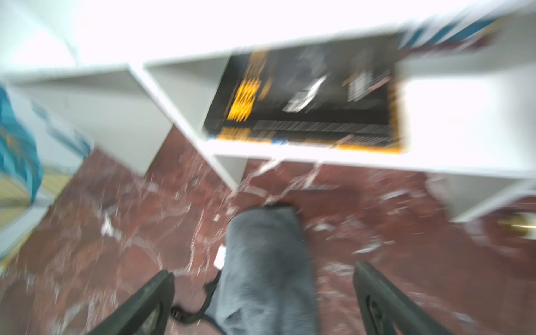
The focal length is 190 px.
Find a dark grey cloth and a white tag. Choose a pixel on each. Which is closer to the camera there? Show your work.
Dark grey cloth: pixel (263, 301), depth ≈ 18.7 cm
White tag: pixel (216, 262), depth ≈ 30.1 cm
Depths: 18.7 < 30.1
Closer to the camera: dark grey cloth
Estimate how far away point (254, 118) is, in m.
0.228
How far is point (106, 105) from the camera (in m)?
0.363
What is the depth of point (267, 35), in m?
0.116
